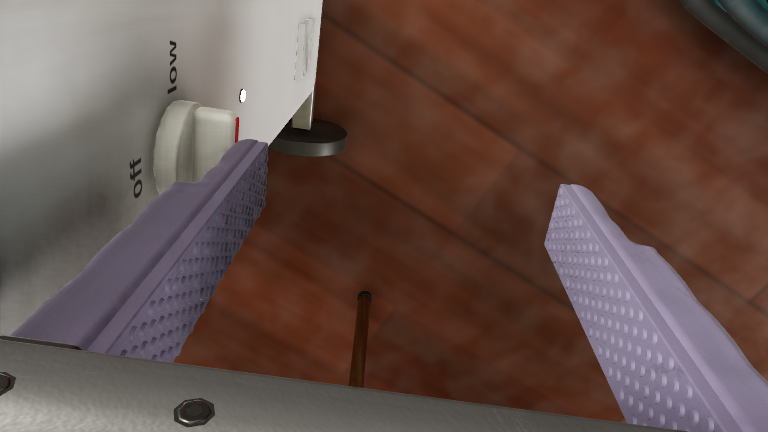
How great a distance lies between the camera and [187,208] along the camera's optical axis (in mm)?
144

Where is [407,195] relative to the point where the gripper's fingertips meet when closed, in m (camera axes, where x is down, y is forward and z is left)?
(-0.016, 0.458, -0.017)

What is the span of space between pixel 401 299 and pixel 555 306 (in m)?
0.186

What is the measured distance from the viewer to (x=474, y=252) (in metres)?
0.690

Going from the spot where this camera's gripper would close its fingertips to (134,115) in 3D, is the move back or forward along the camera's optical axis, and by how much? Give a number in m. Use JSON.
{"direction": "back", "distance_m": 0.029}

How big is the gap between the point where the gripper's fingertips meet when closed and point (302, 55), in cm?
25.8

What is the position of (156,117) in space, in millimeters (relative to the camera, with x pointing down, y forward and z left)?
(-33, 195, 75)

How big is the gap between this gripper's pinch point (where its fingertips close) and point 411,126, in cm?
43.6

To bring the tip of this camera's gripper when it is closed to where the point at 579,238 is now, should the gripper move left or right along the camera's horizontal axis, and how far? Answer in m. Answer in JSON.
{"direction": "right", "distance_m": 0.049}

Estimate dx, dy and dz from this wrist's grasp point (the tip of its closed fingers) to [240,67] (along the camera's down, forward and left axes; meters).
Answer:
(-0.064, 0.079, 0.079)

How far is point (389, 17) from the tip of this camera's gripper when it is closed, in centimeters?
42.7

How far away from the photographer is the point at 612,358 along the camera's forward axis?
142mm

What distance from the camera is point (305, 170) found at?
661 mm

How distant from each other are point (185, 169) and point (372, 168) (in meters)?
0.455

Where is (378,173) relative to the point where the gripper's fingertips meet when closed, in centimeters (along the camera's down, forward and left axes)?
(-4.0, 45.0, 1.5)

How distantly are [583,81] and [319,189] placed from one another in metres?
0.304

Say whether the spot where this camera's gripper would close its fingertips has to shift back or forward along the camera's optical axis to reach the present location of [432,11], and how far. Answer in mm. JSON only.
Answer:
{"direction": "forward", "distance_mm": 378}

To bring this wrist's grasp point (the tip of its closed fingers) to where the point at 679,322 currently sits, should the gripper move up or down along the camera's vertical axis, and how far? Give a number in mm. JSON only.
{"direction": "down", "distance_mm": 30}

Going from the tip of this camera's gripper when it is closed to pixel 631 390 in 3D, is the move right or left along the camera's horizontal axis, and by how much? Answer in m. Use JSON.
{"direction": "right", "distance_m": 0.046}

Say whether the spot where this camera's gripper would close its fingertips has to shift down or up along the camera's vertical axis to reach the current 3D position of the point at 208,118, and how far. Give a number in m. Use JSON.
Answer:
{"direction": "up", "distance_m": 0.026}
